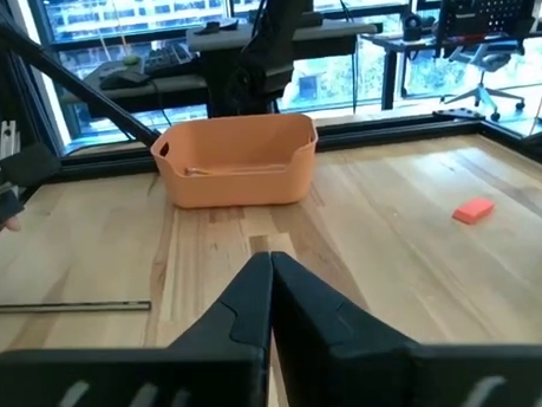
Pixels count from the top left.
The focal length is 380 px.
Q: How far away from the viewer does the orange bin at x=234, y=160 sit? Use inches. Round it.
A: Its depth is about 23 inches.
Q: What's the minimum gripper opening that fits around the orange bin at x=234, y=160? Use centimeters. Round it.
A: Best guess: 19 centimeters.
